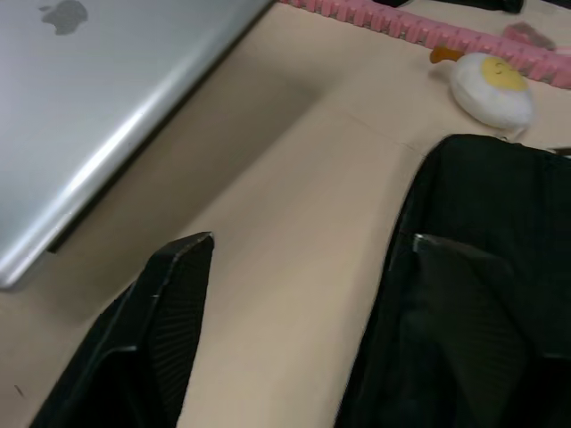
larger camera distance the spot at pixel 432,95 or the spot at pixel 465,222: spot at pixel 432,95
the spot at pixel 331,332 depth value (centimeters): 23
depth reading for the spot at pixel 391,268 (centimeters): 24
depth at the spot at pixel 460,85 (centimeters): 36
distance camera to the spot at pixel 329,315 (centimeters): 23
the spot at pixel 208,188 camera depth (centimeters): 29
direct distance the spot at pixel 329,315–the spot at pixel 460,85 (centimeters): 28
